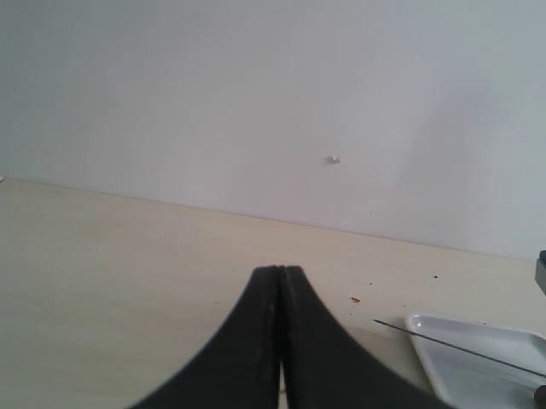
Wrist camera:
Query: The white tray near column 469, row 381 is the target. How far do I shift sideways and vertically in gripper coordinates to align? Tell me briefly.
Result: Move 202 millimetres to the right and 270 millimetres down.
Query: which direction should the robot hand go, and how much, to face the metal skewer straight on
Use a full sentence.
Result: Aligning the claw with the metal skewer in the gripper's own frame takes 158 millimetres to the right and 262 millimetres down.
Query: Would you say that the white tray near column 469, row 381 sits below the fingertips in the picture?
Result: Yes.
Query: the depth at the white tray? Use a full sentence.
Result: In this image, the depth of the white tray is roughly 437 millimetres.
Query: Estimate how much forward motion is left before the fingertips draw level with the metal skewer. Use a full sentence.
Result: In the pointing direction, the distance still to close between the jaws and the metal skewer is 301 millimetres.
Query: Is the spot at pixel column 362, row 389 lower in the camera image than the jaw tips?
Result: Yes.
